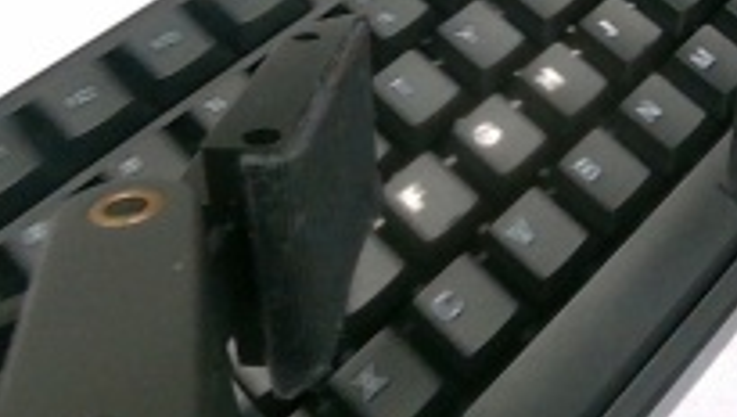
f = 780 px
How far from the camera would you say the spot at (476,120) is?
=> Roughly 5.9in.
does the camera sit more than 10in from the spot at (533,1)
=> No.
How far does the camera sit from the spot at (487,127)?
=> Roughly 5.9in.
